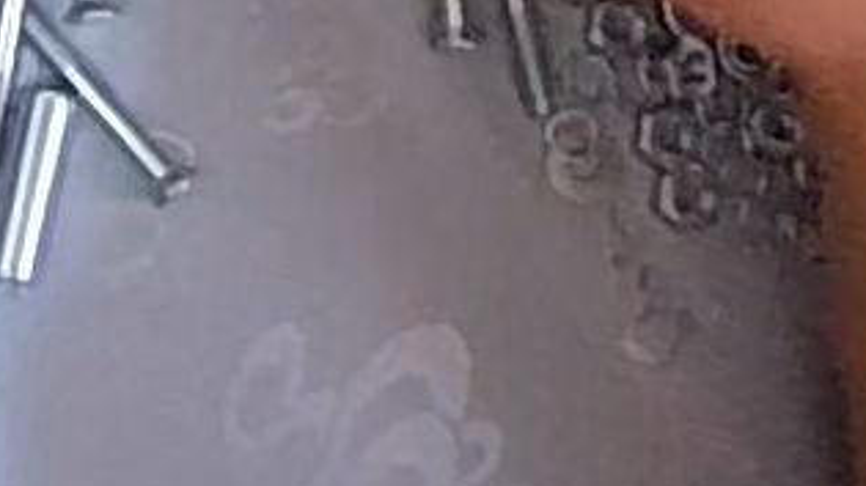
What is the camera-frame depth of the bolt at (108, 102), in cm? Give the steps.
Edge pixels: (25, 20), (183, 191)
Actual size across the view ≈ 4.7 cm
Size in the image = √((183 − 25)² + (191 − 20)²) = 233 px
Focal length ≈ 1780 px
Distance from the camera = focal length × actual size / size in the image = 1780 × 4.7 / 233 = 35.9 cm
